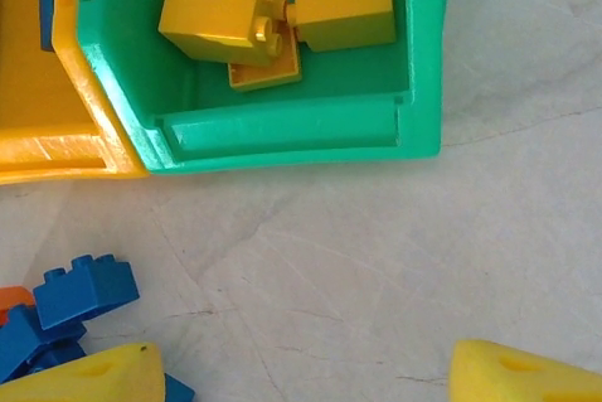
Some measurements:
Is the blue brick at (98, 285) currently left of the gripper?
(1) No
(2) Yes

2

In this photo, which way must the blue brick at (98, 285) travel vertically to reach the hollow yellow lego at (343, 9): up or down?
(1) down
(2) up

2

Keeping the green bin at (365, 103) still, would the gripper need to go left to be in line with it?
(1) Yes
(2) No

2

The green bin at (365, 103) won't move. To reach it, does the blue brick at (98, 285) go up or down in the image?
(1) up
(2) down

1

